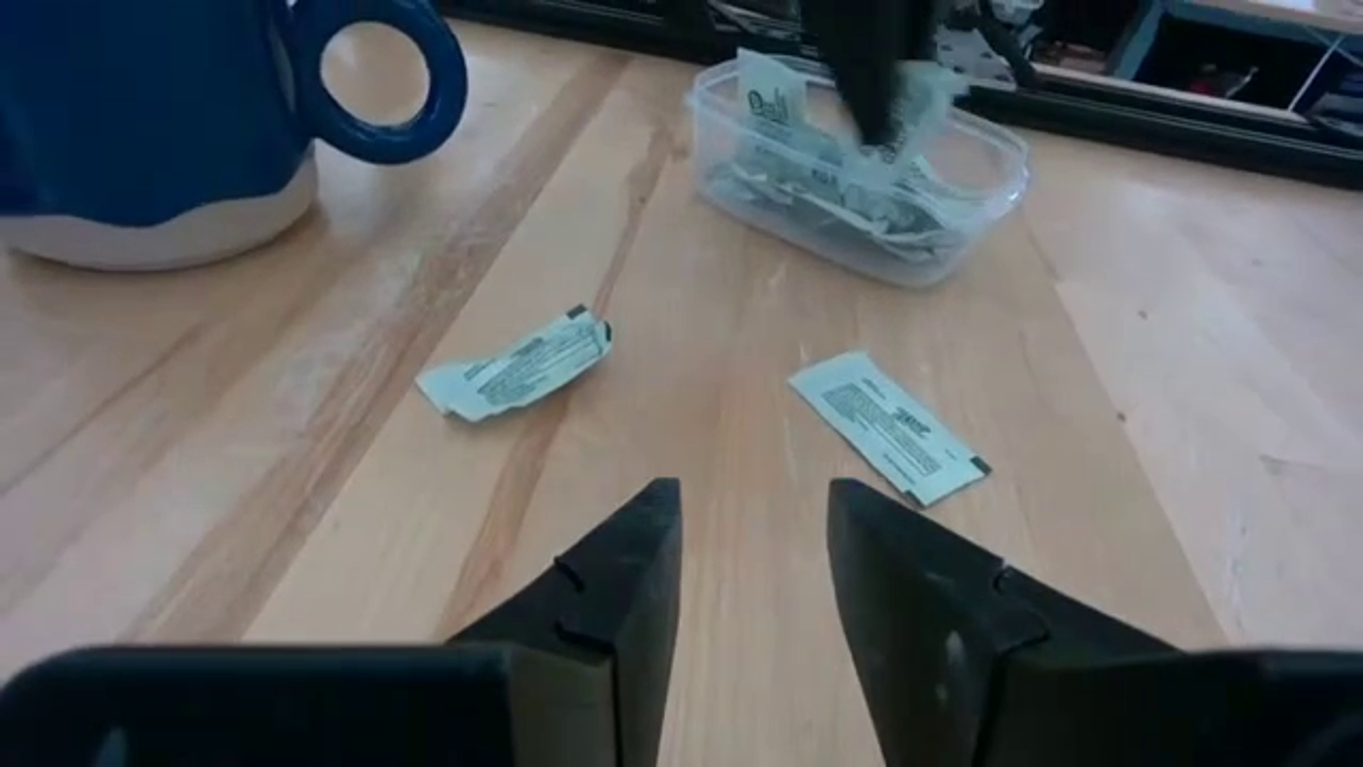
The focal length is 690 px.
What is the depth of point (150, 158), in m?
0.205
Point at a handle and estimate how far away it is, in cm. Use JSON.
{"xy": [386, 145], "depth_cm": 26.5}
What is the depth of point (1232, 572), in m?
0.198
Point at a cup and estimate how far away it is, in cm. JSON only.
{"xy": [167, 105], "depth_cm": 20.0}
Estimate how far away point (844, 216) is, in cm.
28.4
